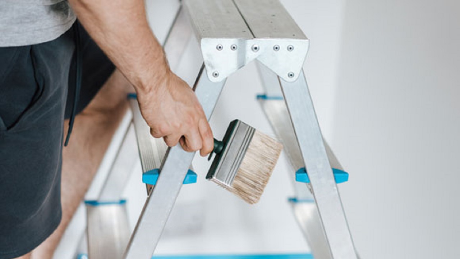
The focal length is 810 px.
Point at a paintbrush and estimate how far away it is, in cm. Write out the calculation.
Position in the image: (244, 161)
Edge pixels: (239, 196), (249, 126)
Apparent span = √((249 − 239)² + (196 − 126)²) = 71 px
Real span ≈ 10.8 cm
Depth = focal length × real span ÷ apparent span = 810 × 10.8 ÷ 71 = 123.2 cm
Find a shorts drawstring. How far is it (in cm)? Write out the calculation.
Position in the image: (77, 79)
Edge pixels: (65, 145), (78, 23)
Apparent span = √((78 − 65)² + (145 − 23)²) = 123 px
Real span ≈ 21.1 cm
Depth = focal length × real span ÷ apparent span = 810 × 21.1 ÷ 123 = 139.0 cm
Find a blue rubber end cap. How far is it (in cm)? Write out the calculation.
Position in the image: (156, 173)
Edge pixels: (142, 177), (197, 177)
Apparent span = 197 − 142 = 55 px
Real span ≈ 8.1 cm
Depth = focal length × real span ÷ apparent span = 810 × 8.1 ÷ 55 = 119.3 cm
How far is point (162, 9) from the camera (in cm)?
181.1
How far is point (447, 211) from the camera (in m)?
1.34
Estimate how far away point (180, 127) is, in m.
1.19
